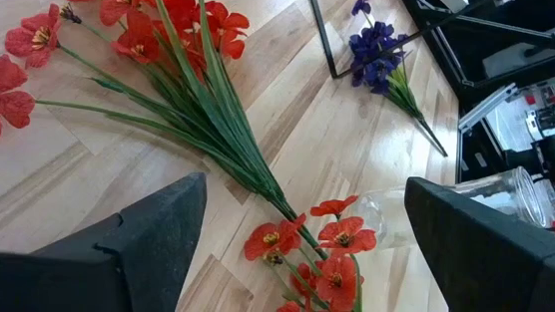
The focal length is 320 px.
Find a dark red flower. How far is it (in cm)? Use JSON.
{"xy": [31, 39], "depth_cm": 16.3}
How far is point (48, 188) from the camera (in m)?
0.153
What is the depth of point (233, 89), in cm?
22.9
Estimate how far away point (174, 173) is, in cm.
20.0
